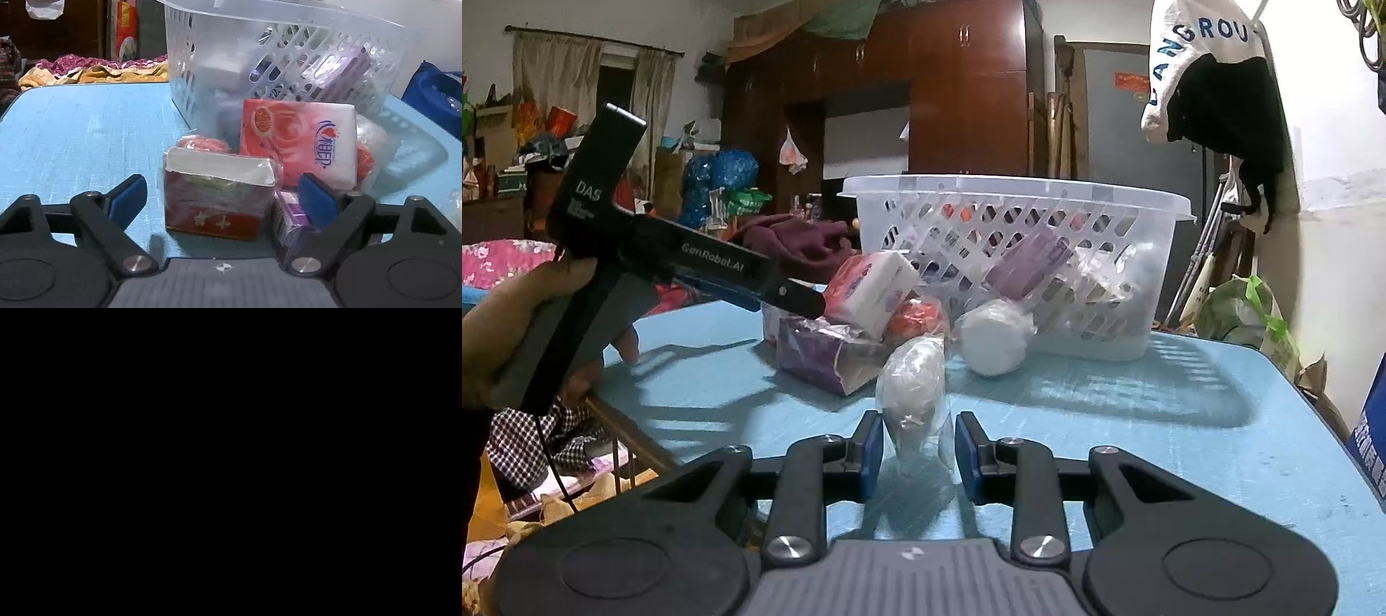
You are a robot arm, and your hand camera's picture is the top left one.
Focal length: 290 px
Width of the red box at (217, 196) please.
Maybe 5.8 centimetres.
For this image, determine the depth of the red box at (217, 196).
It's roughly 14.7 centimetres from the lens.
